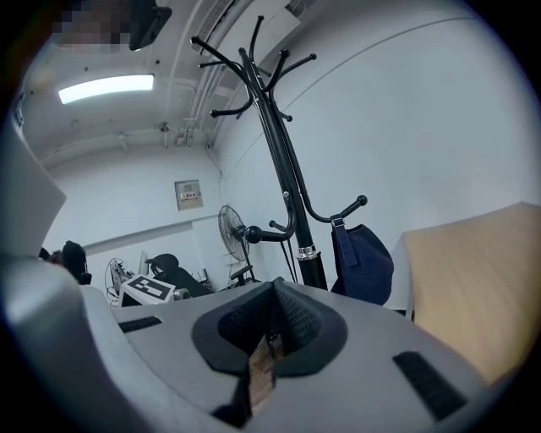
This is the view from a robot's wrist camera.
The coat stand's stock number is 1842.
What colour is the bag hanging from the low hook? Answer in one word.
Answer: Blue
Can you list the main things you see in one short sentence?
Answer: I see a black coat stand with a dark bag on it, fans, a ceiling light, a box on the wall and a tan surface on the right.
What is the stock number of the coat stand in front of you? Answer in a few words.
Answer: Stock number 1842
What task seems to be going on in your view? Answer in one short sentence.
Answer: No clear task can be made out; the view just shows a room with a coat stand rising in front of a white wall.
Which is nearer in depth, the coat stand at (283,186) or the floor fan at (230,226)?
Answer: the coat stand
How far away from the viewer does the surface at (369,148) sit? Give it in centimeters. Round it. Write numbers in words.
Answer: seventy-nine centimetres
